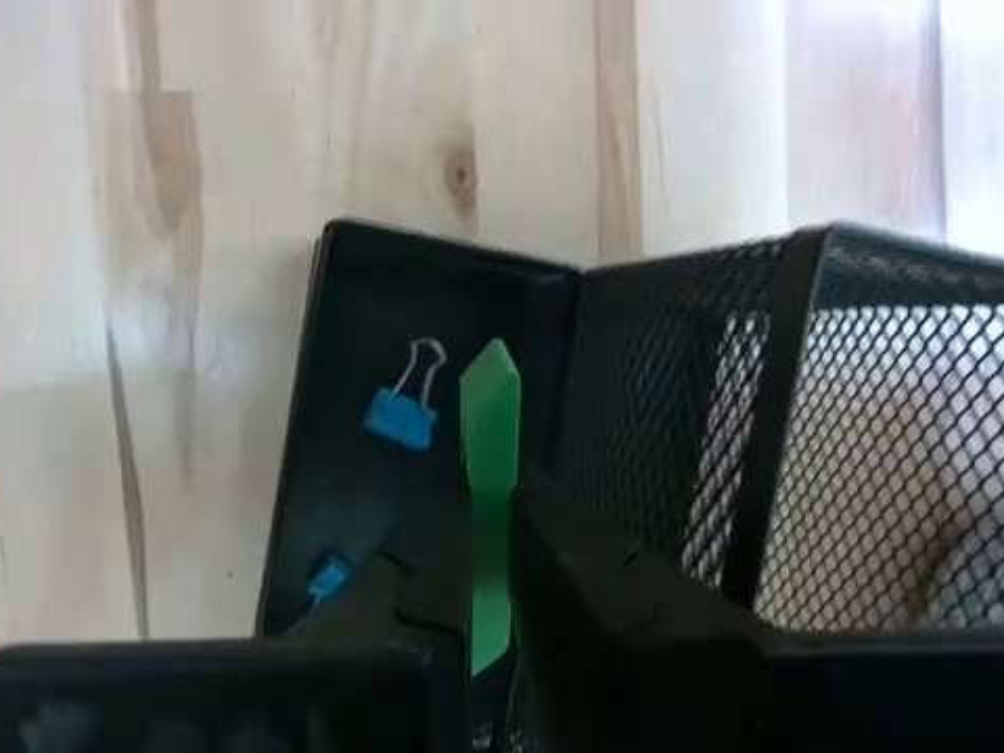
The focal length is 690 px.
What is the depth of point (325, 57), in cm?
15.7
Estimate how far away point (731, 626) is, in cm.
6.2
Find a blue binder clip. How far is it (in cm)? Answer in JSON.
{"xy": [400, 419], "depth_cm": 16.3}
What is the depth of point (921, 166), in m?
0.194
